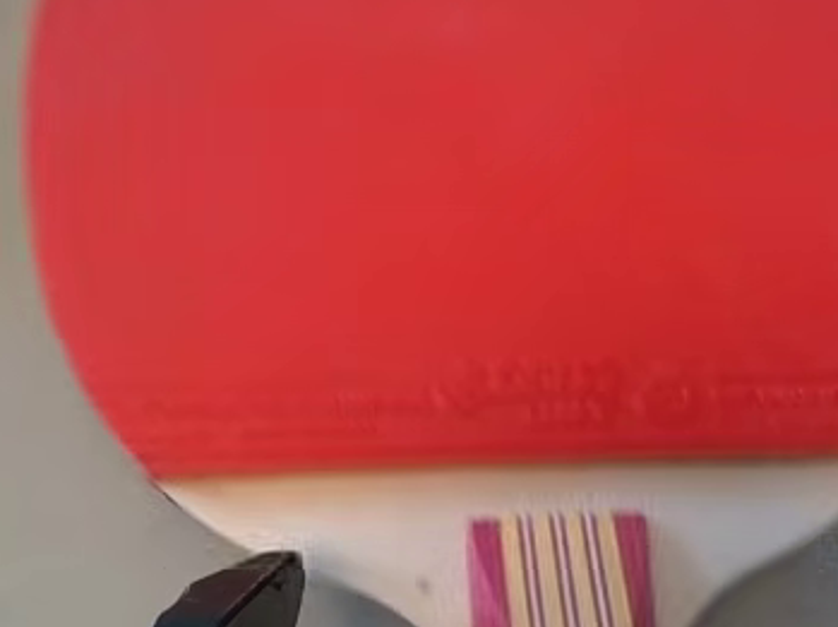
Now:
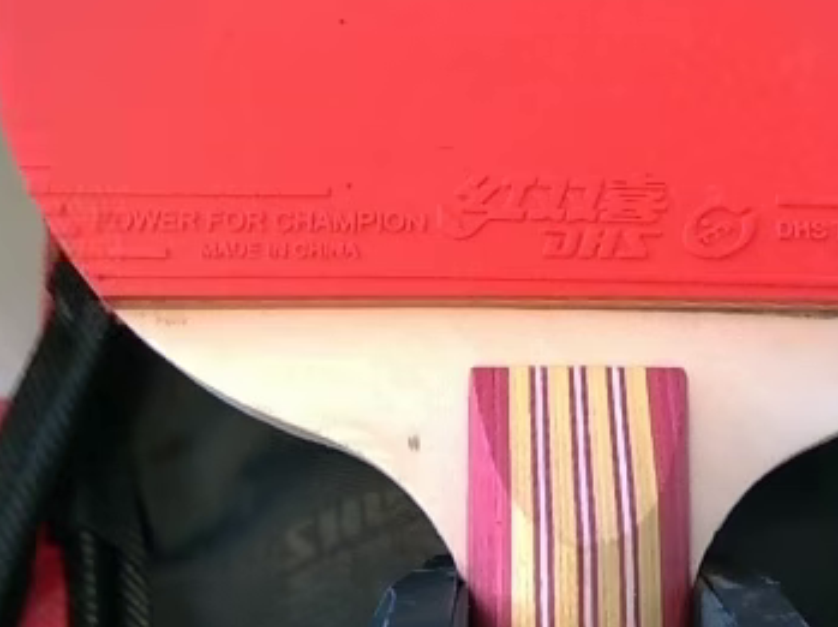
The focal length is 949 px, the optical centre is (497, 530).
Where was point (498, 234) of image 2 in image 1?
moved
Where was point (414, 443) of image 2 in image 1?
moved
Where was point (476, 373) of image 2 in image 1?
moved
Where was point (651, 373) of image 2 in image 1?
moved
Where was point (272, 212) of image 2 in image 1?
moved
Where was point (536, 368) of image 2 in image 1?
moved
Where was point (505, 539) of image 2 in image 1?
moved
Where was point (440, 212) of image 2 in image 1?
moved
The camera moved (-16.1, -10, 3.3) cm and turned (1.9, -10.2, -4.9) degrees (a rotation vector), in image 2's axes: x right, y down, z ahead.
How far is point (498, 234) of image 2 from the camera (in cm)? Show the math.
Match in image 1: it moved, so can't triangulate
Estimated depth ≈ 10.1 cm
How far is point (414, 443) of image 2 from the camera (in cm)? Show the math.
Match in image 1: it moved, so can't triangulate
Estimated depth ≈ 10.2 cm
